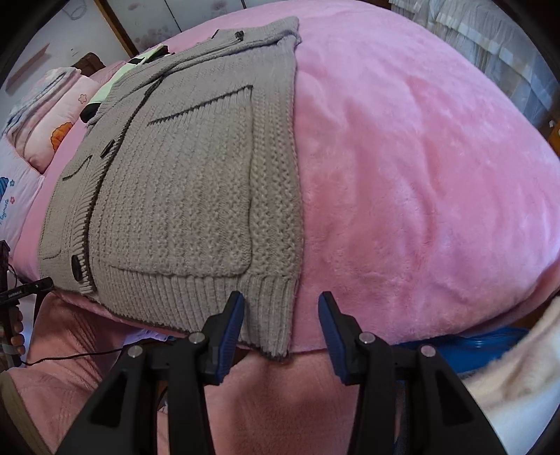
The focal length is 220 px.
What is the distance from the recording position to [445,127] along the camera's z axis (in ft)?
0.398

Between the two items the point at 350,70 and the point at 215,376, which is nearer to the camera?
the point at 215,376

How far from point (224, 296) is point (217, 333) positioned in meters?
0.044

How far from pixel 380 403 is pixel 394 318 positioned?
0.078 meters

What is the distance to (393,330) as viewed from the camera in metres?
0.113

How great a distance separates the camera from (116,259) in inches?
5.42

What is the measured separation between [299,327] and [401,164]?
12.6cm

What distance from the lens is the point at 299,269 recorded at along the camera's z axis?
4.82 inches

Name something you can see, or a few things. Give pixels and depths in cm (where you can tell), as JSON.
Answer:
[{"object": "pillow", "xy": [52, 116]}, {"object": "blanket", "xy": [420, 157], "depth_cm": 12.2}]

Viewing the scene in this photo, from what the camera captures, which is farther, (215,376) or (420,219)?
(420,219)

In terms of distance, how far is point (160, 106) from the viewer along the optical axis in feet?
0.672

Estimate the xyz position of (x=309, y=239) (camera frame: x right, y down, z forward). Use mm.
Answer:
(16, -2, 125)

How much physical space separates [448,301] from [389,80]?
21.1cm

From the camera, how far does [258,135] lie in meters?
0.143

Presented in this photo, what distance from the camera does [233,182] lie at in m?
0.132

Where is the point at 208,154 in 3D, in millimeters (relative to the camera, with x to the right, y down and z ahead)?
(-54, -65, 145)

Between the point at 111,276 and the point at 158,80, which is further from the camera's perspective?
the point at 158,80

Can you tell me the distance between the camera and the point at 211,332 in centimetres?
8.4
